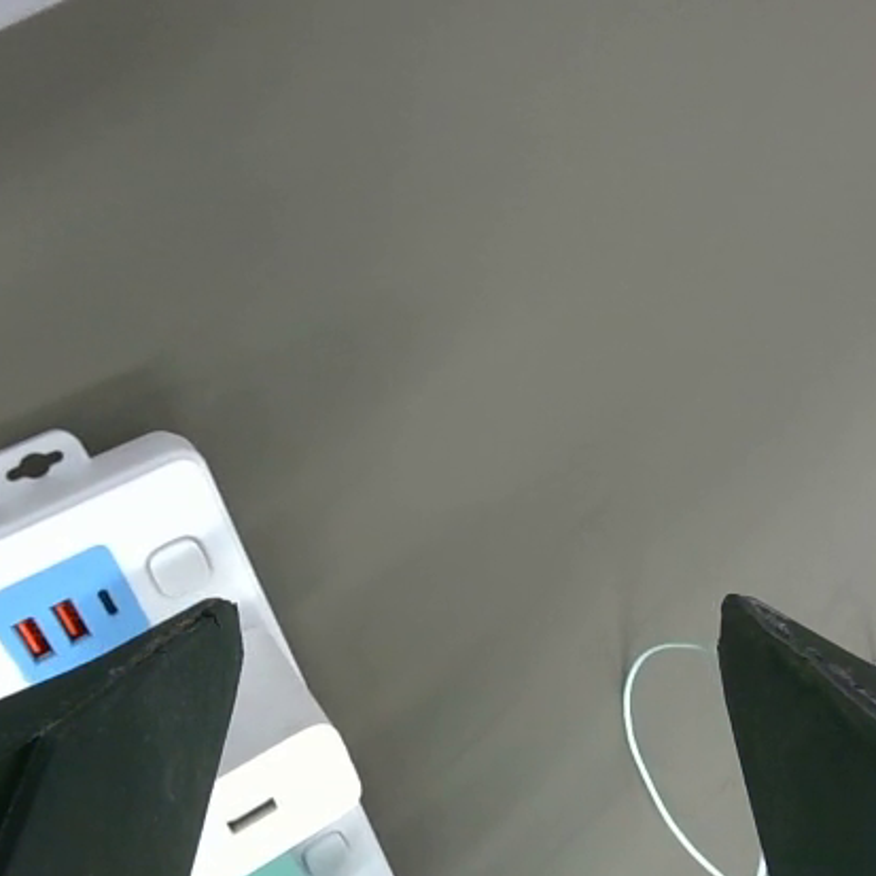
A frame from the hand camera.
Estimate depth: the long white power strip @ column 85, row 550.
=> 216 millimeters
